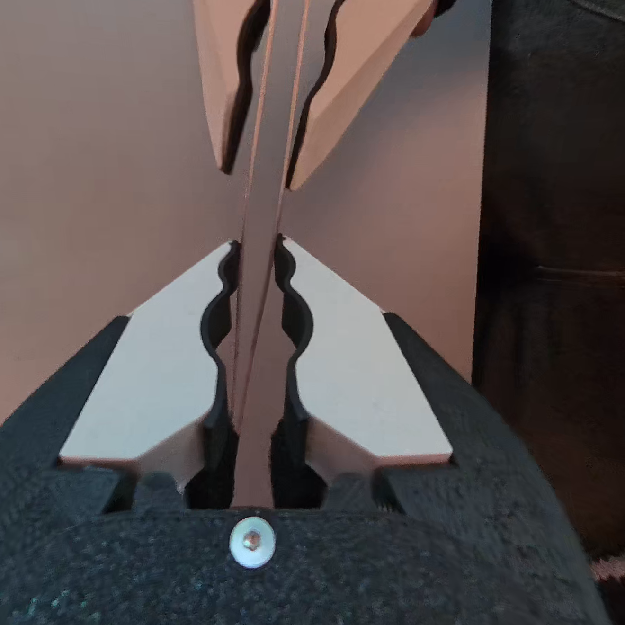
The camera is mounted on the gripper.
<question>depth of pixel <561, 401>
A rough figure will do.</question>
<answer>Estimated at 12 inches.</answer>
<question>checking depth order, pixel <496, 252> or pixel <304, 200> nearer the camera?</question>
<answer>Pixel <304, 200> is closer.</answer>
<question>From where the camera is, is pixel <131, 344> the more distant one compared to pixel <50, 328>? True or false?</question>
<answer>False</answer>
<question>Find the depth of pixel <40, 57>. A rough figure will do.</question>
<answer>Pixel <40, 57> sits about 10 inches away.</answer>
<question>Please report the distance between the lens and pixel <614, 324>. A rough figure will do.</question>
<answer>It's 11 inches away.</answer>
